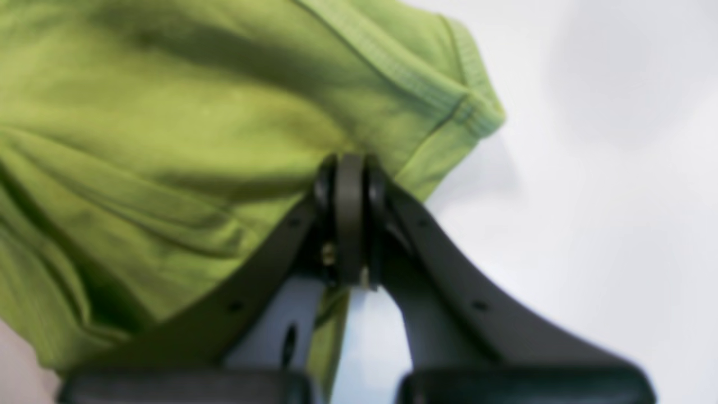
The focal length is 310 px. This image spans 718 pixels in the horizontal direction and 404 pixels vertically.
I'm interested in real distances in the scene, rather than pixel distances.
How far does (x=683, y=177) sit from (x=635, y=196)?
0.074ft

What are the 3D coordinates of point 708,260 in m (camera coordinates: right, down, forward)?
(0.158, 0.026, 0.137)

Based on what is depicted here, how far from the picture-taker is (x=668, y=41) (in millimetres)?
128

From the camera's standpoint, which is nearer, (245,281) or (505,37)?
(245,281)

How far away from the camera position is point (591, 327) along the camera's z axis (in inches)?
5.47

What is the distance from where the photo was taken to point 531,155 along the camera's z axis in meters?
0.13

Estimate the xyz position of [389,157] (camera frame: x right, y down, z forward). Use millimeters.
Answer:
(11, -17, 120)

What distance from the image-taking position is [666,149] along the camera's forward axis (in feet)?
0.43

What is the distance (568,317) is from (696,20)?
0.14 metres

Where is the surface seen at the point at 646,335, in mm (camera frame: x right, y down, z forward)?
(132, 62, 140)

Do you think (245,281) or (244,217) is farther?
(244,217)

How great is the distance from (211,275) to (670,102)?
0.673 ft

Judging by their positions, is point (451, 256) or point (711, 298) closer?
point (451, 256)

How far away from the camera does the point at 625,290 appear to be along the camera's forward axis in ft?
0.45

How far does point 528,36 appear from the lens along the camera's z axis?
129 millimetres

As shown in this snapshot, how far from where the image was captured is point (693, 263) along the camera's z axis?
0.14m

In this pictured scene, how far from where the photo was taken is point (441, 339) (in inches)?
2.57

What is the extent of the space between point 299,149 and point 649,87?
0.15 meters

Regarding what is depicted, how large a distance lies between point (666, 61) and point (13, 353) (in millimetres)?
310

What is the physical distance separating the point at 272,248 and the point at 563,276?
130 millimetres

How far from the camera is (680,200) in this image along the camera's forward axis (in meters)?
0.14
